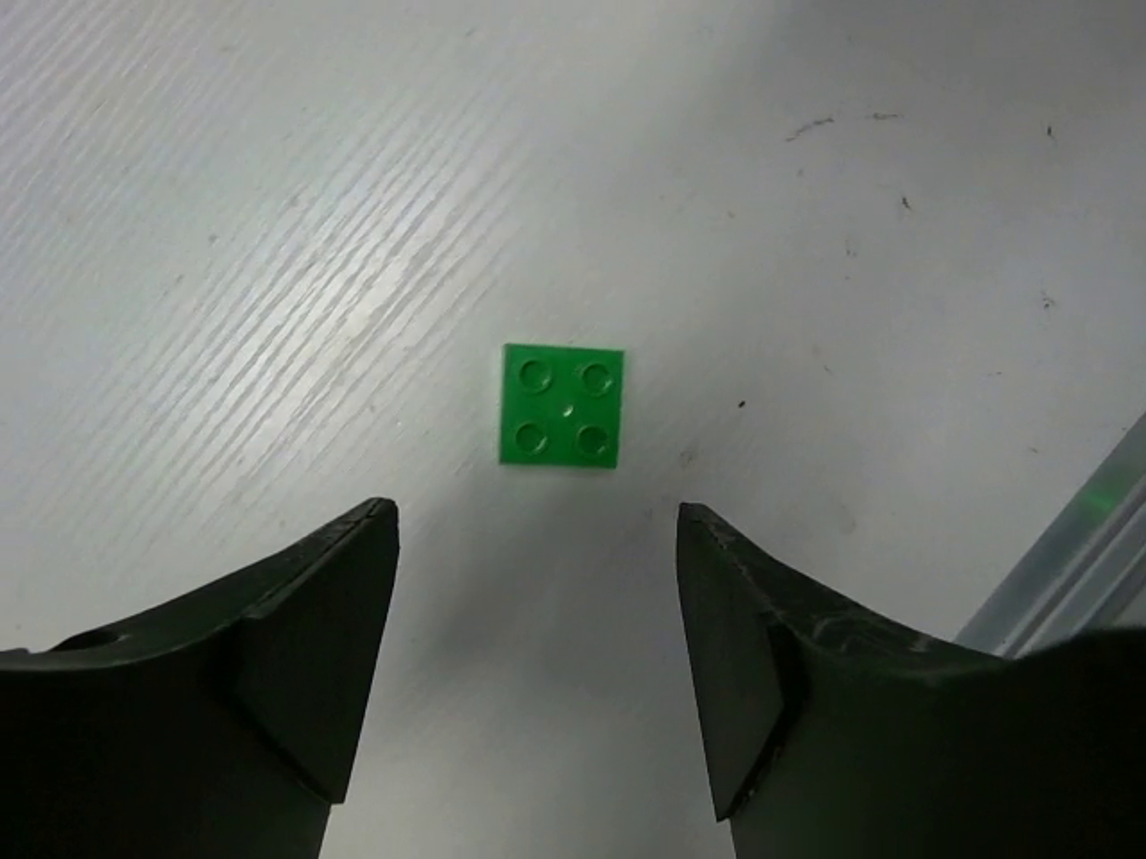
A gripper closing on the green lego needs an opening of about 3.1cm.
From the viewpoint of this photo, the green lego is 18.3cm away.
